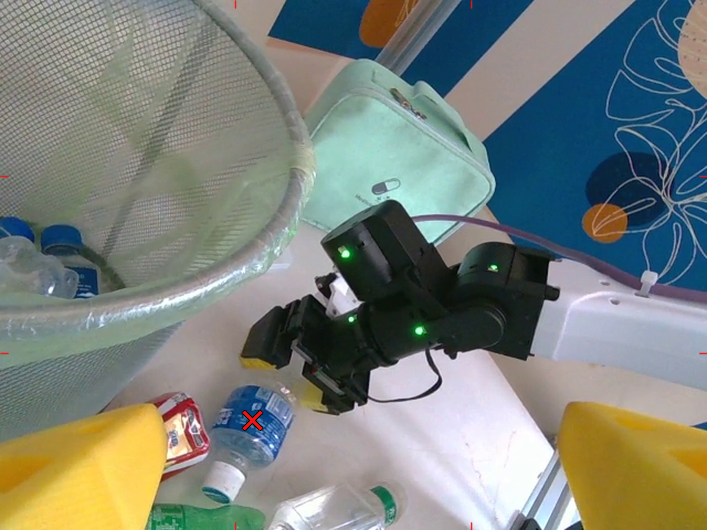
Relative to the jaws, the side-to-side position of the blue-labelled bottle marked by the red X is 8.9 centimetres left.
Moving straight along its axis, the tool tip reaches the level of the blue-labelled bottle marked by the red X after 20.4 centimetres.
